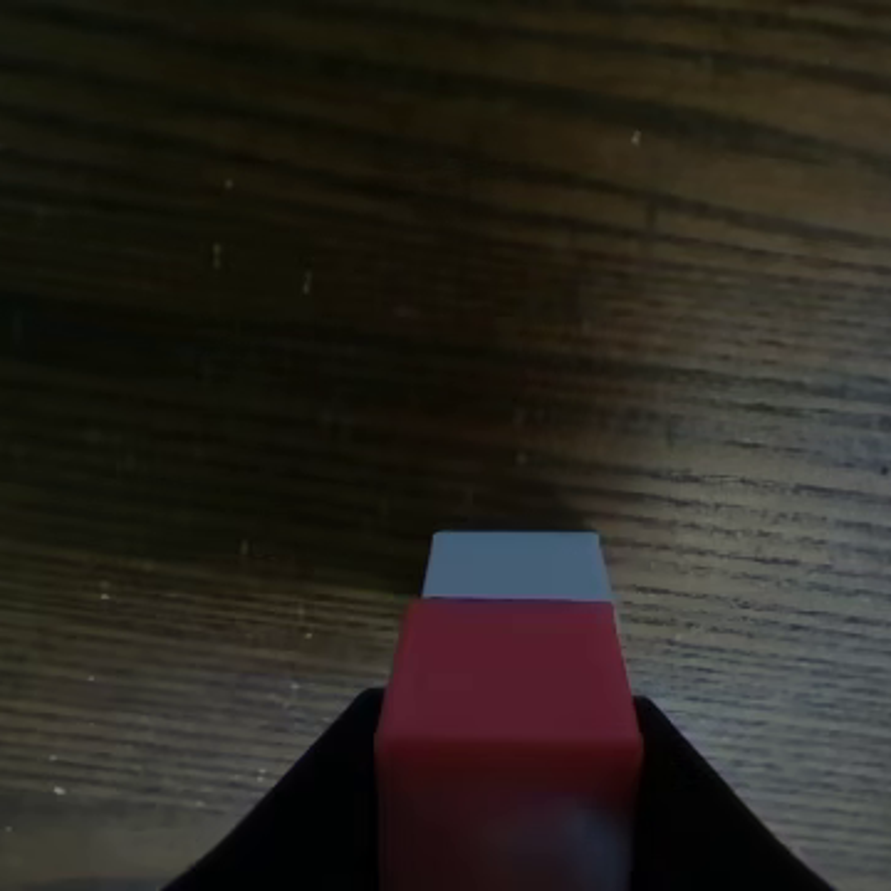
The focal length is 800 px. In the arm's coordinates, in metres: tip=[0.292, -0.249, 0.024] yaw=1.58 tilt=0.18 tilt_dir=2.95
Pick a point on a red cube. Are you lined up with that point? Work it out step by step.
Red cube: at (506, 689)
Spot straight below the gripper: (498, 743)
Error right in the image: about 0.001 m
Error up in the image: about 0.012 m
Image right, in the arm's axes = (cos(yaw), sin(yaw)) = (cos(1.58), sin(1.58)) = (-0.009, 1.000)
Image up, in the arm's axes = (-sin(yaw), cos(yaw)) = (-1.000, -0.009)
Move = error right * image right + error up * image up = 0.001 * (-0.009, 1.000) + 0.012 * (-1.000, -0.009) = (-0.012, 0.001) m
Target = tip + move = (0.292, -0.249) + (-0.012, 0.001) = (0.280, -0.248) m
Length of the move = sqrt((-0.012)^2 + 0.001^2) = 0.012 m
Lined up (within 0.02 m)? 0.012 < 0.02, so yes
